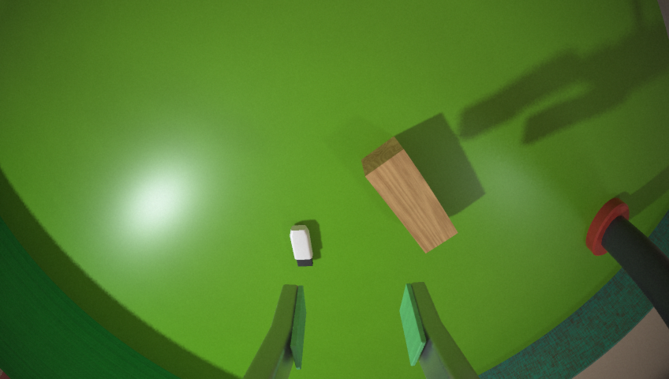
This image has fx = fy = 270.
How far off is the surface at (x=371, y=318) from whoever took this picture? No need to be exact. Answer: 32 cm
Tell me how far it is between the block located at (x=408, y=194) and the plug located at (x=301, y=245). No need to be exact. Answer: 11 cm
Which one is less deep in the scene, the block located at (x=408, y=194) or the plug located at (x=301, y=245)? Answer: the block
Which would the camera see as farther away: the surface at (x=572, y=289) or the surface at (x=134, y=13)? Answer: the surface at (x=572, y=289)
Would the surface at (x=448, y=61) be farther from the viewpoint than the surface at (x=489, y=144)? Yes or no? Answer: no
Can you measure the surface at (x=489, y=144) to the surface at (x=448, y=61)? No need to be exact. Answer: 8 cm
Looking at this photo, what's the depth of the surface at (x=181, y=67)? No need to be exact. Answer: 19 cm
